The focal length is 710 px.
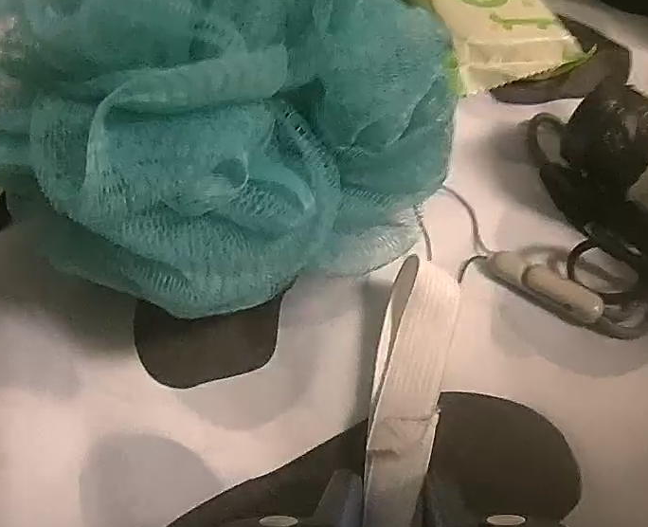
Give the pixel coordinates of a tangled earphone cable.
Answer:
(553, 286)

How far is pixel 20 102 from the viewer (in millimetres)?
152

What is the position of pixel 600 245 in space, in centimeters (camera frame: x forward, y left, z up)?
(21.3, -8.8, 0.7)

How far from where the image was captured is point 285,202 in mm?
159

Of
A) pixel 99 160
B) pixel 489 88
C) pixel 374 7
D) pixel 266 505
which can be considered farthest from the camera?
pixel 489 88

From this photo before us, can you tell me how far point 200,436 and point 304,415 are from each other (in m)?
0.03

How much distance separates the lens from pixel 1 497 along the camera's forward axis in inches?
5.83

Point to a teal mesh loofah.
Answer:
[200,93]

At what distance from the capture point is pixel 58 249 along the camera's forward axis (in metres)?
0.16

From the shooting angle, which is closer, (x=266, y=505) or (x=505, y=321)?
(x=266, y=505)

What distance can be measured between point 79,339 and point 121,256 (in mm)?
44

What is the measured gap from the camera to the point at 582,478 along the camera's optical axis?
0.552ft

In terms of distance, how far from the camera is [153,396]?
0.18 meters

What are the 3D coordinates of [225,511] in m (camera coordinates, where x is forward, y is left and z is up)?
(0.159, 0.024, -0.058)

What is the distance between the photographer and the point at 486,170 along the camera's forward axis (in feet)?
0.77

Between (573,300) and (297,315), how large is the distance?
0.263 ft

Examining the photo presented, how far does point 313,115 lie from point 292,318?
0.06 metres

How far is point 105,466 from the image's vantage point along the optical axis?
0.16m

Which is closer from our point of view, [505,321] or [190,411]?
[190,411]
